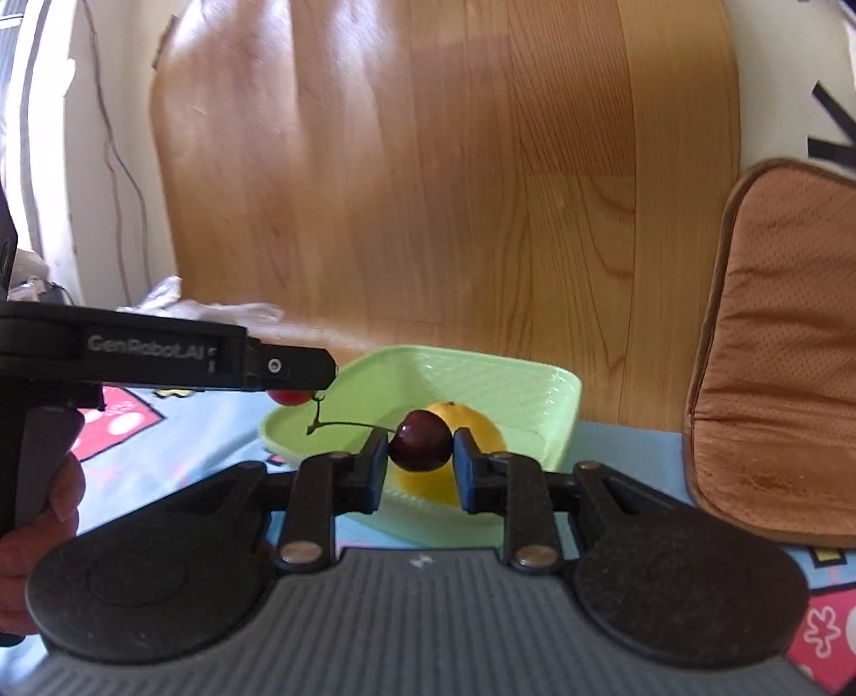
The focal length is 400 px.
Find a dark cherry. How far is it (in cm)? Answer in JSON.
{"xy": [420, 445], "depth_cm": 13.3}
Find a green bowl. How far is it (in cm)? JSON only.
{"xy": [530, 400], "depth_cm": 29.7}
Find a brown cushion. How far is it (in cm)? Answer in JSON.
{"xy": [750, 479], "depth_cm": 19.2}
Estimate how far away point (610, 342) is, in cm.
32.2
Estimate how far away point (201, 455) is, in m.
0.277
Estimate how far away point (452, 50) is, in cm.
26.4
